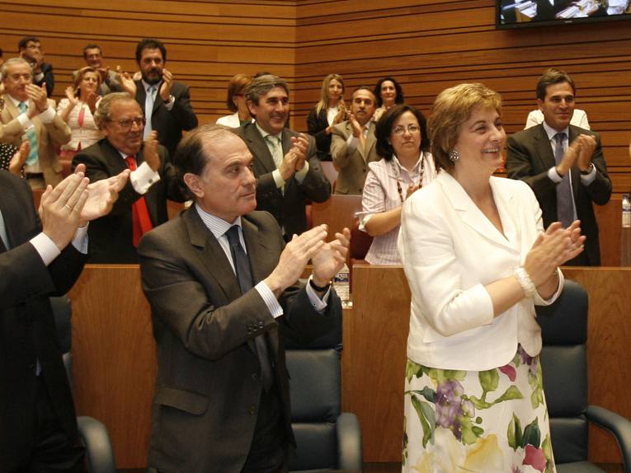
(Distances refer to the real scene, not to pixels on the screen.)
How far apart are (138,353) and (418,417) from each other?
137cm

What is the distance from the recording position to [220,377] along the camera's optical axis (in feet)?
7.76

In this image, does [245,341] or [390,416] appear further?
[390,416]

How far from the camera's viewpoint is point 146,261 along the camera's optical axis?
2.42 metres

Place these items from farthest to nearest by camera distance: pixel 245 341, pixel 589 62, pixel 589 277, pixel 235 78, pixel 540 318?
pixel 589 62
pixel 235 78
pixel 589 277
pixel 540 318
pixel 245 341

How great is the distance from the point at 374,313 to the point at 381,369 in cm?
20

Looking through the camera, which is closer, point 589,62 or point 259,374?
point 259,374

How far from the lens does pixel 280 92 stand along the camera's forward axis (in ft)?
16.5

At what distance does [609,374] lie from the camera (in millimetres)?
3565

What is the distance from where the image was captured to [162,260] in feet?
7.85

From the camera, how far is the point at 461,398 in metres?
2.45

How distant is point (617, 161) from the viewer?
8.19 m

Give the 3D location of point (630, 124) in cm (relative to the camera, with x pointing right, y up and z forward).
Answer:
(252, 90, 808)

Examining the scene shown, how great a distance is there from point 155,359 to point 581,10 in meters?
5.75

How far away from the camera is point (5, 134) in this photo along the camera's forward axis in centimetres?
637

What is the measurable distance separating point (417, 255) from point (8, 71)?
468cm

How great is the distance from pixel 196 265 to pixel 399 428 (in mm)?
1449

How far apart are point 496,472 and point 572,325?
29.4 inches

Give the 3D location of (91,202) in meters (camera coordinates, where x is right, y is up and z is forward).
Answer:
(-0.50, 0.08, 2.31)

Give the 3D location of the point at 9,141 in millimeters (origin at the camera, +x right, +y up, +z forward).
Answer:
(-1884, 583, 6402)

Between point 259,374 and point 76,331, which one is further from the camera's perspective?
point 76,331

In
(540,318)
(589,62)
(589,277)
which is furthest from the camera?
(589,62)

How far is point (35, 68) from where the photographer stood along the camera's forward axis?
839 cm
